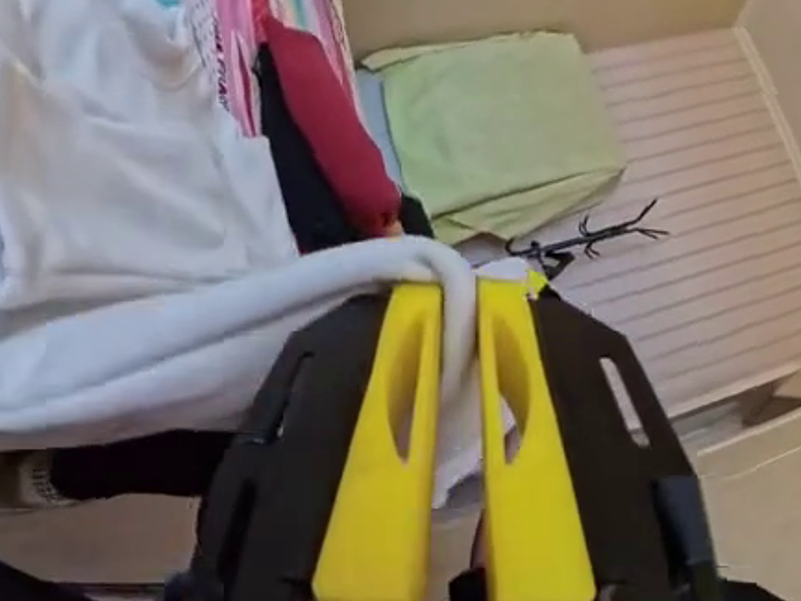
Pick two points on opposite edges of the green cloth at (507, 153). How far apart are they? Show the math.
Physical size ≈ 101.6 cm
Edges: (470, 41), (533, 229)
Apparent size = √((533 - 470)² + (229 - 41)²) = 198 px
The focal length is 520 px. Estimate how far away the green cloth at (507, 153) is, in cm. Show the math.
Depth = focal length × physical size / apparent size = 520 × 101.6 / 198 = 266.8 cm
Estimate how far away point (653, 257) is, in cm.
272.5
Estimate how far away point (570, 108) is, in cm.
256.2
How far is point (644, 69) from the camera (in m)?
2.926
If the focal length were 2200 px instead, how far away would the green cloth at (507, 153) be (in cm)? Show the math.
Depth = focal length × physical size / apparent size = 2200 × 101.6 / 198 = 1128.9 cm
